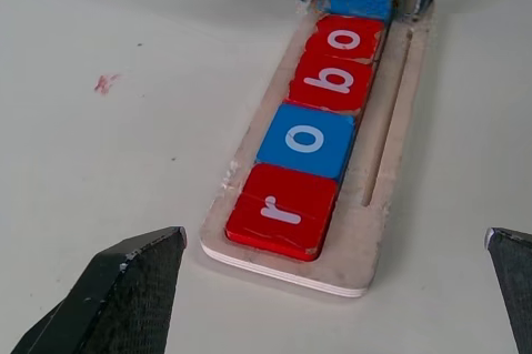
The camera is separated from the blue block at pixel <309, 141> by 160 millimeters.
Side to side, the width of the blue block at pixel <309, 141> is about 31 millimeters.
